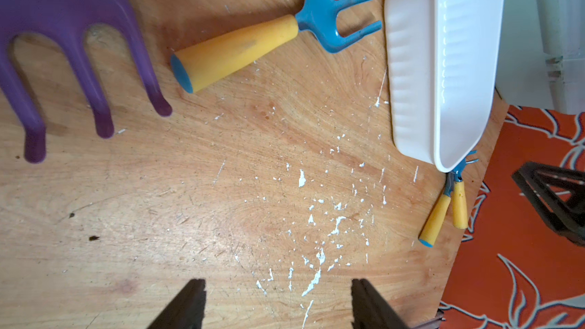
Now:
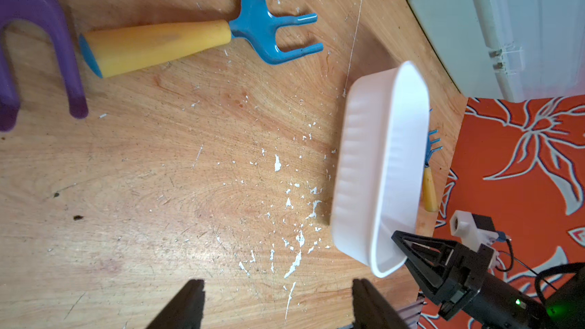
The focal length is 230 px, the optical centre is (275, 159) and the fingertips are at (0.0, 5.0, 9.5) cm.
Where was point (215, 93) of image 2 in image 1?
[240, 104]
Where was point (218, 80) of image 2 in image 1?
[244, 91]
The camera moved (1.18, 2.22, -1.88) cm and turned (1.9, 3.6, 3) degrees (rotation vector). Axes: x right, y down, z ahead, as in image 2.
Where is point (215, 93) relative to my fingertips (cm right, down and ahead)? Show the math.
Same point in image 1: (240, 104)
Lens distortion: small
Corrected for the turn = (240, 104) rotated by (-1.9, -3.6, -3) degrees = (223, 114)
Shift in y = 114 - 93 = 21 px
Pixels from centre = 114 - 159 = -45 px
Depth = (focal length × move down - pixels from centre × move ahead) / shift = (230 × 2.22 - (-45) × (-1.88)) / 21 = (510.6 - 84.6) / 21 = 426 / 21 = 20.3 cm
Right of the camera ≈ -5.3 cm
Down from the camera ≈ -5.5 cm
Offset = (right, down, depth) - fingertips = (-5.3, -5.5, 20.3) - (0.0, 5.0, 9.5) = (-5.3, -10.5, 10.8) cm
Between the fingers? no
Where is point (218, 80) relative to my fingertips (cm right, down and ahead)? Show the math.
Same point in image 1: (244, 91)
Lens distortion: small, but non-square pixels can throw off triangulation
Depth by eye ≈ 21.0 cm
Right of the camera ≈ -5.2 cm
Down from the camera ≈ -6.8 cm
Offset = (right, down, depth) - fingertips = (-5.2, -6.8, 21.0) - (0.0, 5.0, 9.5) = (-5.2, -11.8, 11.5) cm
Between the fingers? no
